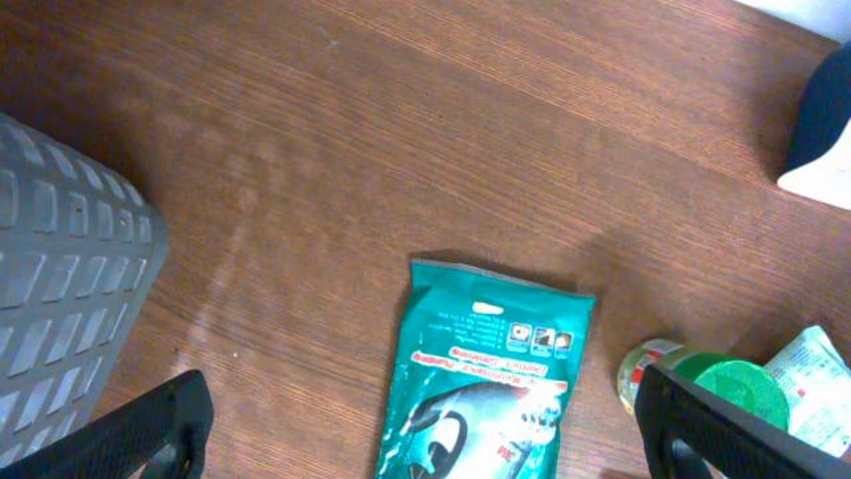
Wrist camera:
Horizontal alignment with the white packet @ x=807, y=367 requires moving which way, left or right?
Right.

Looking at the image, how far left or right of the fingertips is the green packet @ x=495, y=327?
Right 5.0 cm.

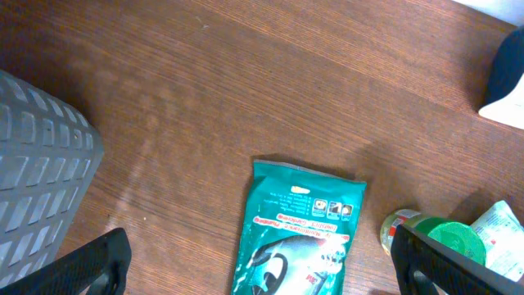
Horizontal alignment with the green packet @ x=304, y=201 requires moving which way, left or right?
Right.

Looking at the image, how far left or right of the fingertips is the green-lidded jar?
Right 18.7 cm.

